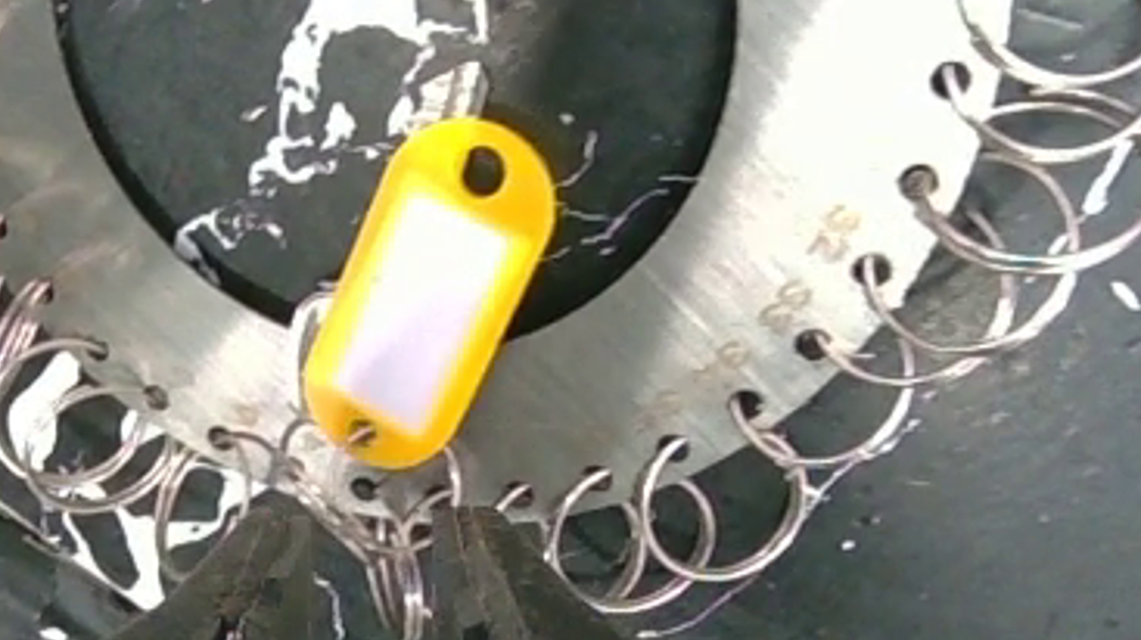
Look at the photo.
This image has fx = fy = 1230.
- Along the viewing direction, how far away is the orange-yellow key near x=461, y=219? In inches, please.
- 5.9 inches
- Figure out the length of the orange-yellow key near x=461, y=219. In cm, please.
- 4.8 centimeters
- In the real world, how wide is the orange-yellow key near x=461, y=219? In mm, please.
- 22 millimeters
